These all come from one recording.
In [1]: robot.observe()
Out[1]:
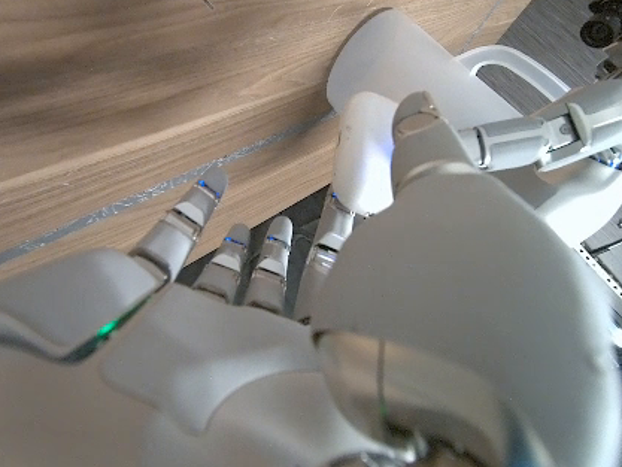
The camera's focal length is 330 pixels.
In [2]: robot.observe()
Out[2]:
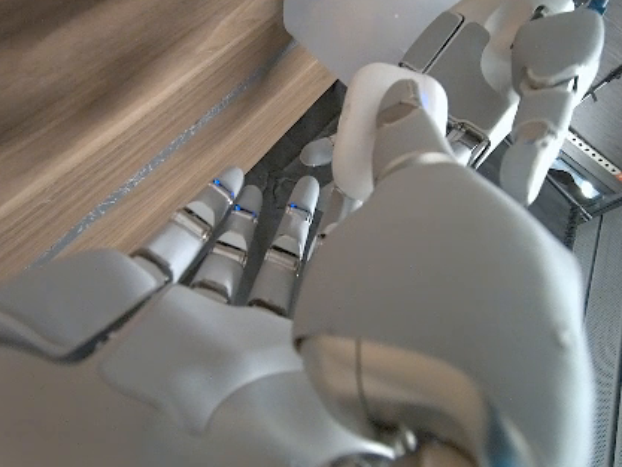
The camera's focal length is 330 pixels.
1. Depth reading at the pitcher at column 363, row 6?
0.363m
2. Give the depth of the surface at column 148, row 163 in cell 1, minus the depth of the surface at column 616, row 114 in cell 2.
-1.450m
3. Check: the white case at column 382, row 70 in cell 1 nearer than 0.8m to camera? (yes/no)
yes
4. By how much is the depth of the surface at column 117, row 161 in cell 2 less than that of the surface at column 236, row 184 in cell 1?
0.190m
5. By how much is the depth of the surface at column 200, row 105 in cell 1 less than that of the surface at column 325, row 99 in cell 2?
0.563m
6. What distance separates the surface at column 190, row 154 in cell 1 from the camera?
0.366m
